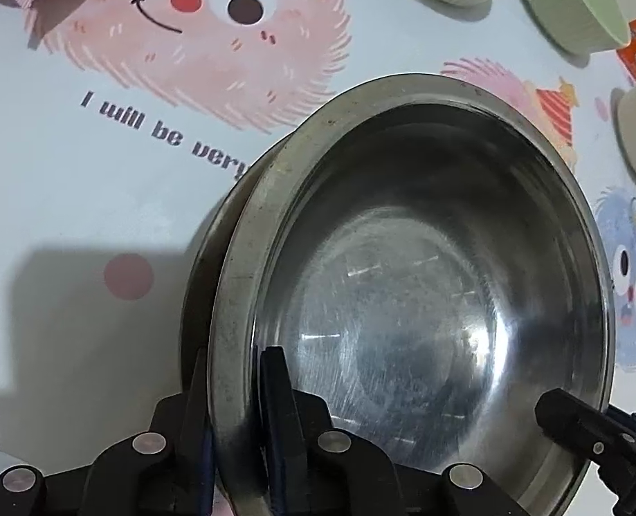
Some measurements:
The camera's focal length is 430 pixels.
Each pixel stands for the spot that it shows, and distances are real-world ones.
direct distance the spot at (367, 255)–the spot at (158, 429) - 4.4 inches
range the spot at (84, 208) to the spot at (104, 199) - 0.4 inches
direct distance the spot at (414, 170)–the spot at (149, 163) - 4.4 inches
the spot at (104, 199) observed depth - 6.4 inches
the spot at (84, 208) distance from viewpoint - 6.2 inches
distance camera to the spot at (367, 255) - 6.7 inches
